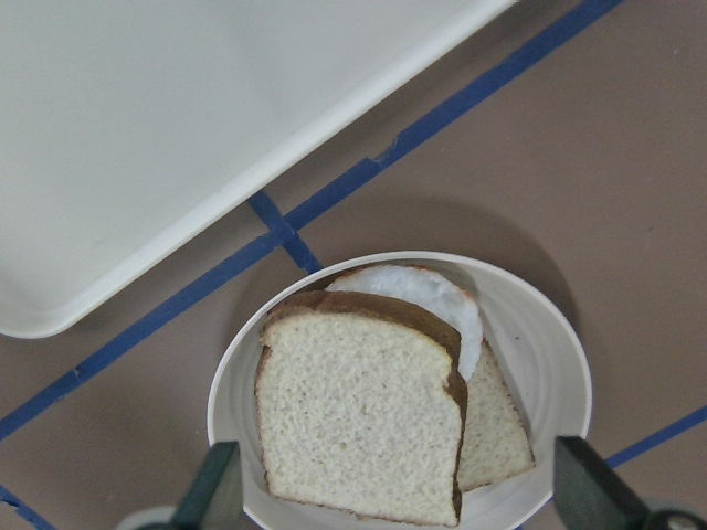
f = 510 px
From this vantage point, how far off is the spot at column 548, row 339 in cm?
26.2
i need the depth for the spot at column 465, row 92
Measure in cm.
23.0
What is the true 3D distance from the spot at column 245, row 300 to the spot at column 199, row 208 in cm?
5.4
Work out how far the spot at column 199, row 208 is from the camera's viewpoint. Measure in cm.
24.3
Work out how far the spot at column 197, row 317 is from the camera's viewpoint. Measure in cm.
26.7
